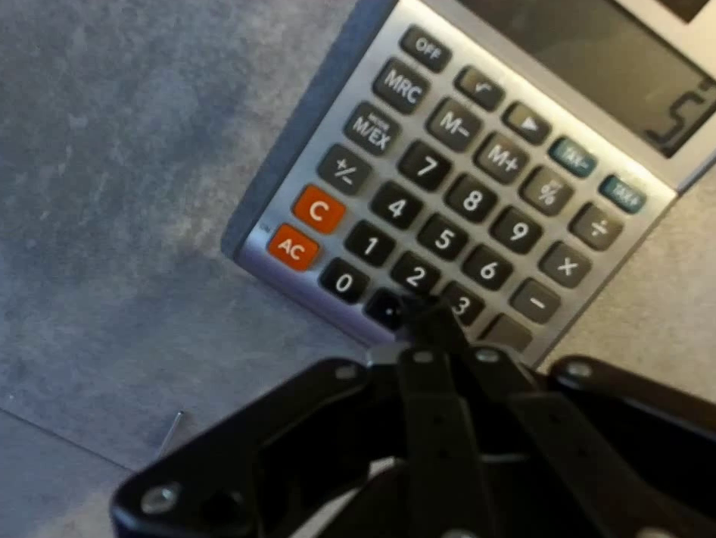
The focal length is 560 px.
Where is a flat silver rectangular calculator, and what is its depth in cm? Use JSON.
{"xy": [504, 157], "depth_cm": 16.4}
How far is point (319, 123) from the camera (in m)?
0.16
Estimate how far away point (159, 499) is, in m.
0.09
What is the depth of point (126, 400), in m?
0.20
